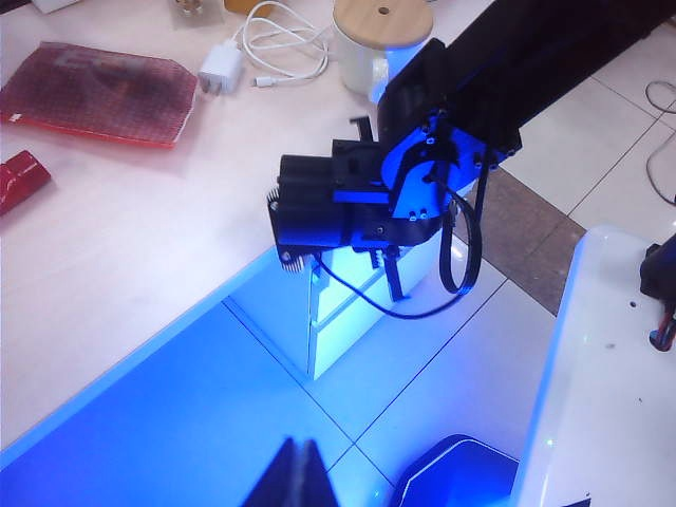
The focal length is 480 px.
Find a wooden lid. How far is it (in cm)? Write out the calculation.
Pixel: (376, 23)
Endpoints: (336, 24), (432, 24)
Apparent size = 432 - 336 = 96 px
True size ≈ 9.9 cm
Distance = focal length * true size / apparent size = 480 * 9.9 / 96 = 49.5 cm
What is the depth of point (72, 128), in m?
0.46
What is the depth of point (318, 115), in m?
0.53
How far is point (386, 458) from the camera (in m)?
1.12
